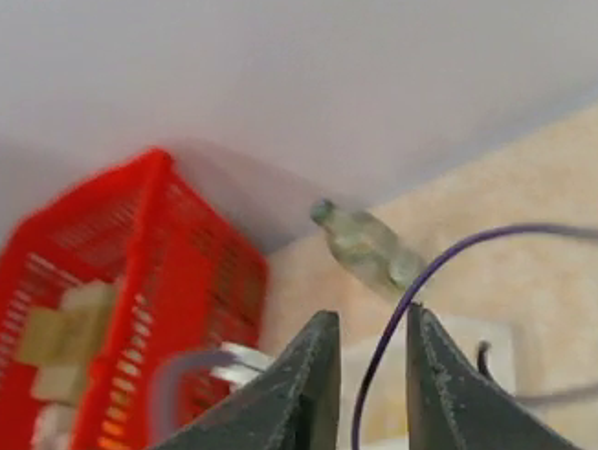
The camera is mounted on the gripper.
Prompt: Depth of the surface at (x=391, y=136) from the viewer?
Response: It's about 88.1 centimetres away.

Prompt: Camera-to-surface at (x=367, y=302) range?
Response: It's about 86.7 centimetres away.

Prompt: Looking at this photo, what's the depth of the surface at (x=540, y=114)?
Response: 82.5 centimetres, roughly.

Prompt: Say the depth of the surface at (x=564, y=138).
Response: 79.2 centimetres or so.

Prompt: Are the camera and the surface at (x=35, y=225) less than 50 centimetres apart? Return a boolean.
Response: false

